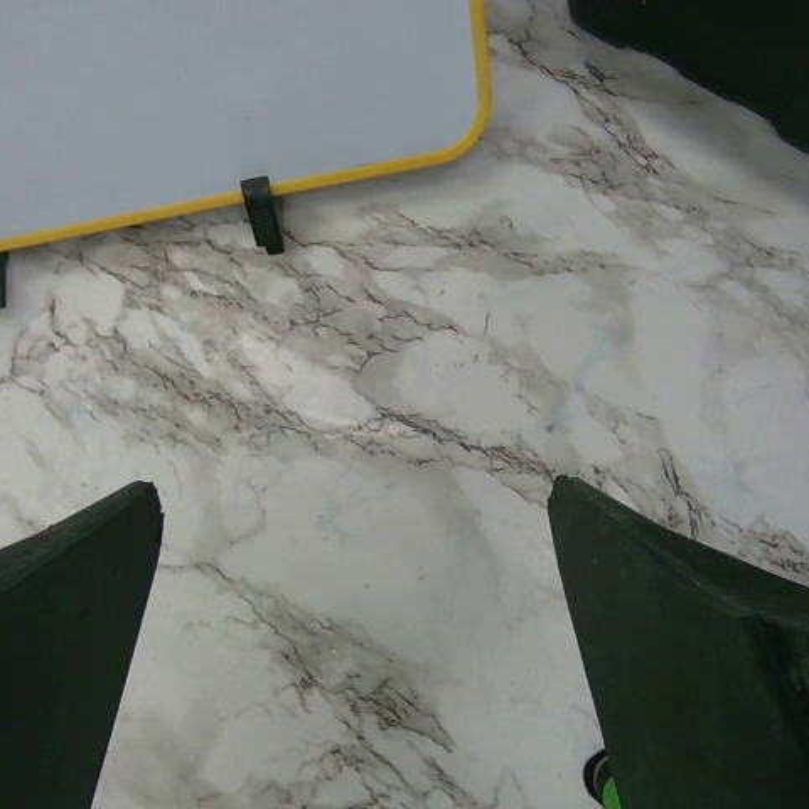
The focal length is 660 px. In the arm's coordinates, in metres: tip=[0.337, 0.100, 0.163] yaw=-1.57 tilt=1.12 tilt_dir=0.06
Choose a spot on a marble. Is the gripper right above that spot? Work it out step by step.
Marble: pixel (651, 302)
Going straight down, the gripper lands at: (405, 535)
Error right in the picture ≈ 0.115 m
Error up in the picture ≈ 0.102 m
Picture right, in the arm's axes = (cos(yaw), sin(yaw)) = (cos(-1.57), sin(-1.57)) = (0.001, -1.000)
Picture up, in the arm's axes = (-sin(yaw), cos(yaw)) = (1.000, 0.001)
Move = error right × picture right + error up × picture up = 0.115 × (0.001, -1.000) + 0.102 × (1.000, 0.001) = (0.102, -0.115) m
Goal = tip + move = (0.337, 0.100) + (0.102, -0.115) = (0.439, -0.015) m
Length of the move = √(0.102² + (-0.115)²) = 0.154 m
Lined up (within 0.02 m)? 0.154 ≥ 0.02, so no
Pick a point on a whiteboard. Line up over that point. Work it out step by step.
Whiteboard: pixel (149, 80)
Going straight down, the gripper lands at: (405, 535)
Error right in the picture ≈ -0.105 m
Error up in the picture ≈ 0.195 m
Picture right, in the arm's axes = (cos(yaw), sin(yaw)) = (cos(-1.57), sin(-1.57)) = (0.001, -1.000)
Picture up, in the arm's axes = (-sin(yaw), cos(yaw)) = (1.000, 0.001)
Move = error right × picture right + error up × picture up = -0.105 × (0.001, -1.000) + 0.195 × (1.000, 0.001) = (0.195, 0.105) m
Goal = tip + move = (0.337, 0.100) + (0.195, 0.105) = (0.532, 0.205) m
Length of the move = √(0.195² + 0.105²) = 0.221 m
Lined up to begin with (within 0.02 m)? 0.221 ≥ 0.02, so no
